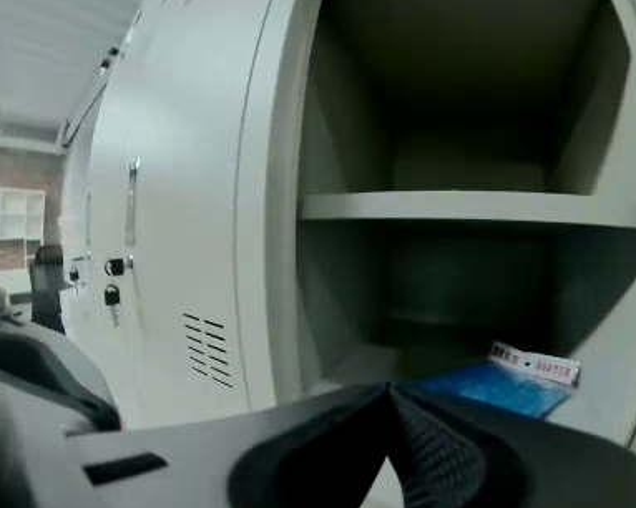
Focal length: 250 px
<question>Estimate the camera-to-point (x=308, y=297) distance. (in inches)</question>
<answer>It's 10.7in away.</answer>
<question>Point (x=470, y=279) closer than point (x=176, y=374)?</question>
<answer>no</answer>
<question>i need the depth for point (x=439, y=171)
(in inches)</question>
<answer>Somewhere near 18.8in.</answer>
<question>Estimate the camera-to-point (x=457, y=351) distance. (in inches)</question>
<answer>Maybe 14.2in.</answer>
